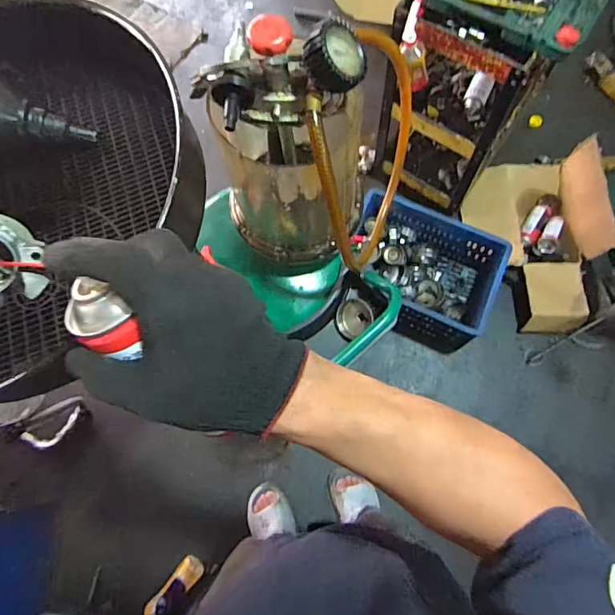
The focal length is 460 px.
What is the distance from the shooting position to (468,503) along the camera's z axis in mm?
320

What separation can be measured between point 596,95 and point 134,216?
7.294ft

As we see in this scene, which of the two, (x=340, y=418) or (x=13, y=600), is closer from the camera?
(x=340, y=418)

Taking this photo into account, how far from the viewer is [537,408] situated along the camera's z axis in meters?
1.628

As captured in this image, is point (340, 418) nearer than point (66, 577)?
Yes

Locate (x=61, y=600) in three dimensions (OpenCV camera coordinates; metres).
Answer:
(-0.706, 0.838, 1.441)

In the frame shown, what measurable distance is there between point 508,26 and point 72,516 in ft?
6.115

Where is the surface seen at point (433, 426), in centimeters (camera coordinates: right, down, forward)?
(8.9, 8.3, 33.0)

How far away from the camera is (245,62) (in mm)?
508

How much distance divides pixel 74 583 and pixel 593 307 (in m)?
1.879

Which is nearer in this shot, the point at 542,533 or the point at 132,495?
the point at 542,533

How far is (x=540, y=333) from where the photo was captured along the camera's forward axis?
5.264 ft

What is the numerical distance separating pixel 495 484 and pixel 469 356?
138.6 cm

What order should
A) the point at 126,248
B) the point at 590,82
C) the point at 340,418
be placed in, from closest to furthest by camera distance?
the point at 126,248 → the point at 340,418 → the point at 590,82

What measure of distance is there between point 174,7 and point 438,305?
1957mm

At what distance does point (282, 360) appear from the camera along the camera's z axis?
0.303 metres

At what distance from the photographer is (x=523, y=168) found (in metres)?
1.693

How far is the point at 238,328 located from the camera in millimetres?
289

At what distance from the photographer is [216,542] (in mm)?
1498

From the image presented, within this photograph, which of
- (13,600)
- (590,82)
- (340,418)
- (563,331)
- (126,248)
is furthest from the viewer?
(590,82)

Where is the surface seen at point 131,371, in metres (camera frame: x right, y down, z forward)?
(-0.102, 0.037, 0.280)

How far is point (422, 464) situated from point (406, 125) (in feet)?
2.278

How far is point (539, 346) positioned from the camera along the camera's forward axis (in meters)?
1.613
